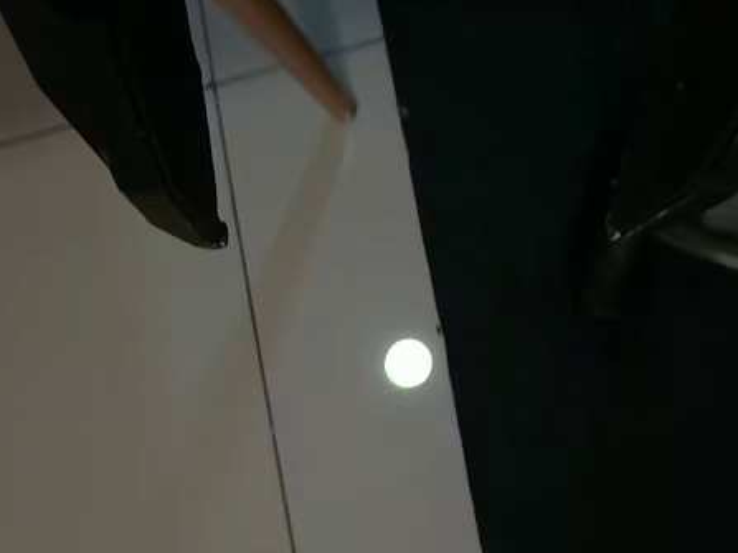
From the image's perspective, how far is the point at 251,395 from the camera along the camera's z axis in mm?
683

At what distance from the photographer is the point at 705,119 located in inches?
3.18

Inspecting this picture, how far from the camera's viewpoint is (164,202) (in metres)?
0.086

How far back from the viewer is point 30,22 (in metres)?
0.064

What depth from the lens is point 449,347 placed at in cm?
66.1

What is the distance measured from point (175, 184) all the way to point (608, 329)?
0.615 meters

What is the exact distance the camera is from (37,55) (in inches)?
2.63

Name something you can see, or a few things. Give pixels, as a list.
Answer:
- black mat (654, 547)
- white tiled floor (45, 466)

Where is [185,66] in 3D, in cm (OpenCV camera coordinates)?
(-2.3, -2.7, 8.6)

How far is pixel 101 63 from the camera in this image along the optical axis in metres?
0.067

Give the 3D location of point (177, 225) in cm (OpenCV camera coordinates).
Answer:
(-2.7, -0.7, 9.4)

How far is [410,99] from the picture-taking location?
67.4cm

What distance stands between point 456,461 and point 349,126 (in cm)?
34.5

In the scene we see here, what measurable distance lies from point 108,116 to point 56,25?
0.42 inches
